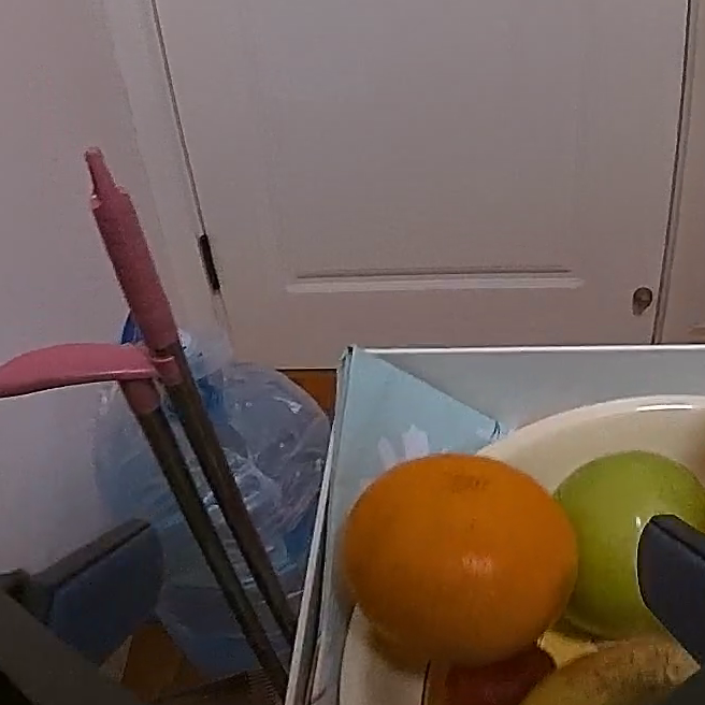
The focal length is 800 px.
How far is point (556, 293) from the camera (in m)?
1.315
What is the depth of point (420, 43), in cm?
105.2
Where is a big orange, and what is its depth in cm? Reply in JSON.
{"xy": [459, 551], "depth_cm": 17.5}
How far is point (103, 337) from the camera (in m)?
1.064
